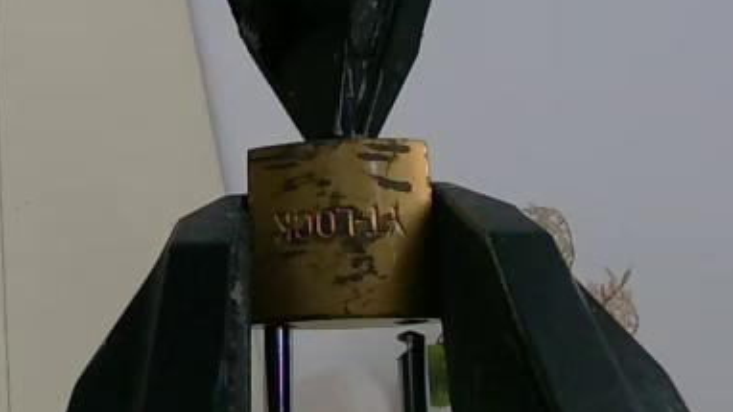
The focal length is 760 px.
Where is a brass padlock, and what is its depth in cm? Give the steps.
Pixel: (340, 207)
Opposite edges: (339, 140), (345, 322)
Apparent size = sqrt((345 - 339)^2 + (322 - 140)^2) = 182 px
True size: about 2.2 cm
Distance = focal length * true size / apparent size = 760 * 2.2 / 182 = 9.2 cm
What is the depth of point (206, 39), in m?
0.741
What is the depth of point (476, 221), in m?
0.084
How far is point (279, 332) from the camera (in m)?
0.095
